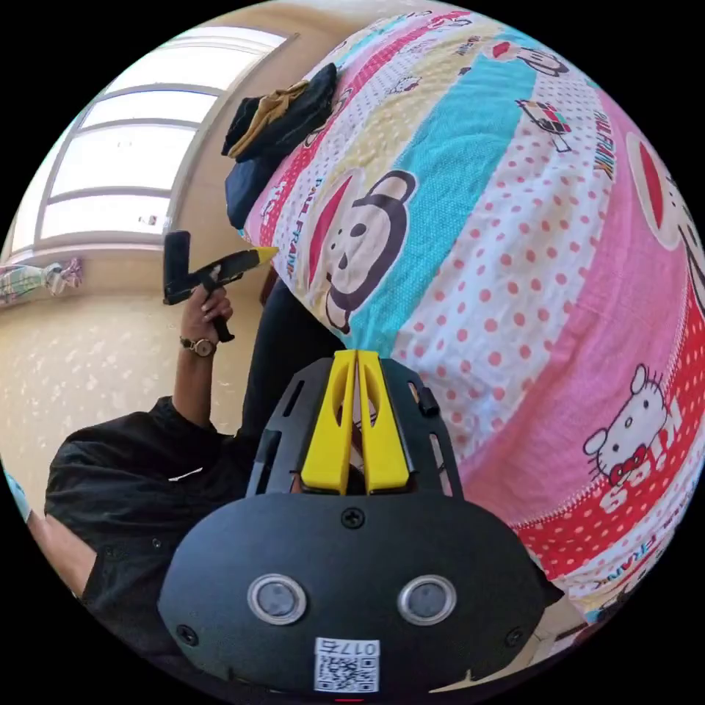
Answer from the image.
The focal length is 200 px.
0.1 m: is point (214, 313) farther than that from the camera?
Yes.
